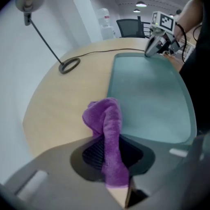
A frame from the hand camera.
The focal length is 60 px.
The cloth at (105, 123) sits 4.3 inches from the camera.
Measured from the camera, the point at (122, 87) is 6.2 inches away.
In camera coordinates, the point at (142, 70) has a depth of 6.5 inches.
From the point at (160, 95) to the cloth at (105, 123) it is 6.1 inches.
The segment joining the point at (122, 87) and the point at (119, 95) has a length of 1.0 inches.
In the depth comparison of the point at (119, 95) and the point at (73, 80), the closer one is the point at (119, 95).
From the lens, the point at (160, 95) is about 4.9 inches away.
